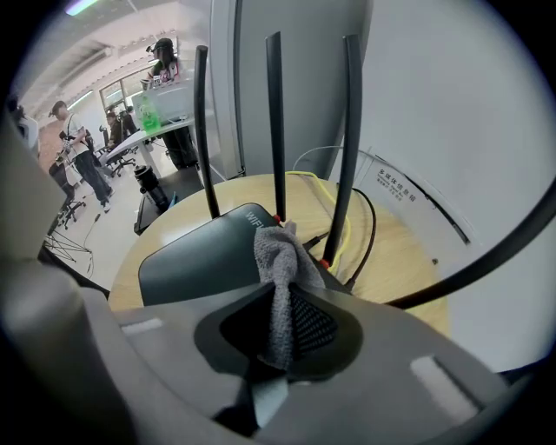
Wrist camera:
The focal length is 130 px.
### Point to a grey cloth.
(278, 265)

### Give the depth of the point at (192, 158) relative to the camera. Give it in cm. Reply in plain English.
Roughly 143.8 centimetres.

